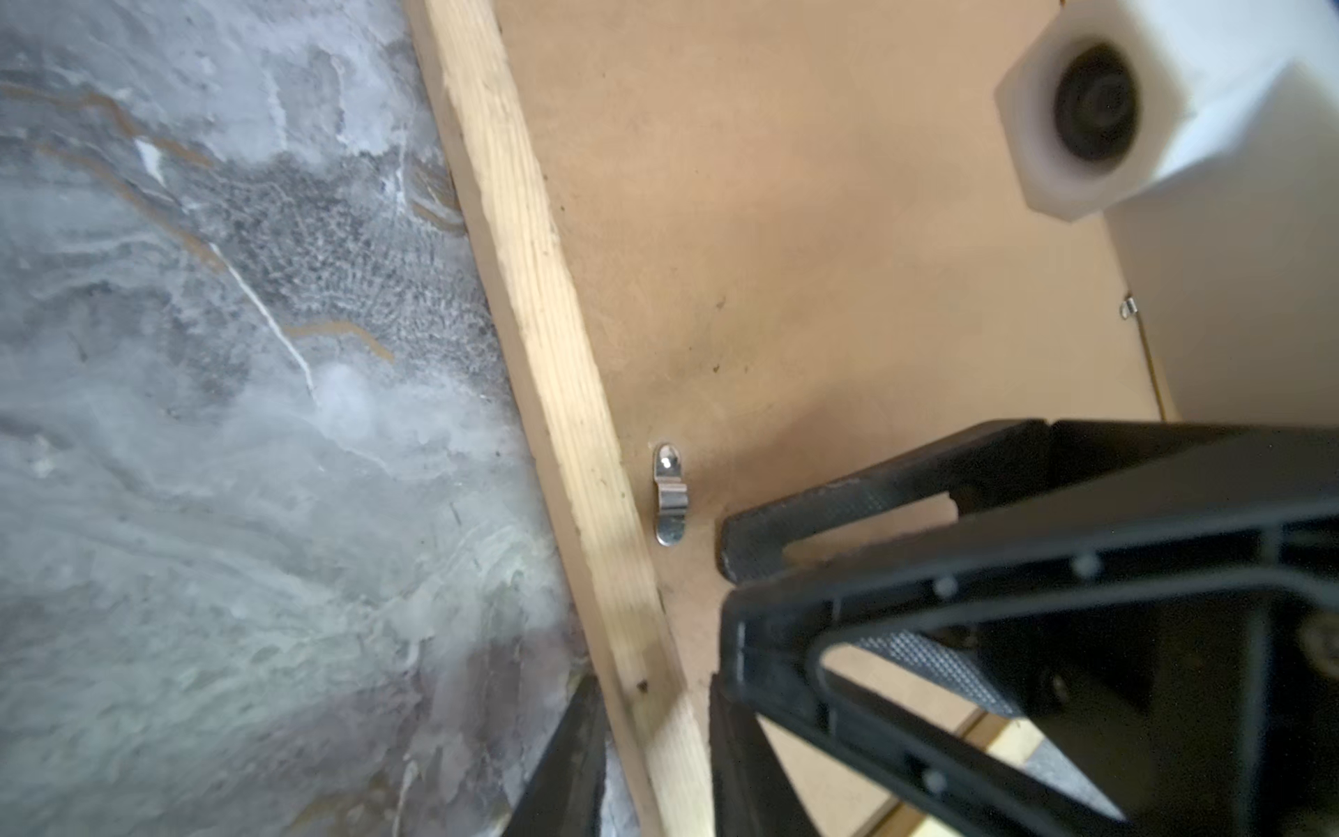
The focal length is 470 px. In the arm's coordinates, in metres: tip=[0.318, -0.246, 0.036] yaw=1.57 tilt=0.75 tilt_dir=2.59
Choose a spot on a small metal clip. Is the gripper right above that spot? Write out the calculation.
Small metal clip: pixel (667, 472)
Spot straight below the gripper: (641, 695)
Gap right in the picture ≈ 0.010 m
Gap up in the picture ≈ 0.045 m
Picture right, in the arm's axes = (cos(yaw), sin(yaw)) = (cos(1.57), sin(1.57)) = (0.001, 1.000)
Picture up, in the arm's axes = (-sin(yaw), cos(yaw)) = (-1.000, 0.001)
Move = gap right × picture right + gap up × picture up = 0.010 × (0.001, 1.000) + 0.045 × (-1.000, 0.001) = (-0.045, 0.010) m
New position = tip + move = (0.318, -0.246) + (-0.045, 0.010) = (0.273, -0.236) m
Length of the move = √((-0.045)² + 0.010²) = 0.046 m
Lined up (within 0.02 m)? 0.046 ≥ 0.02, so no
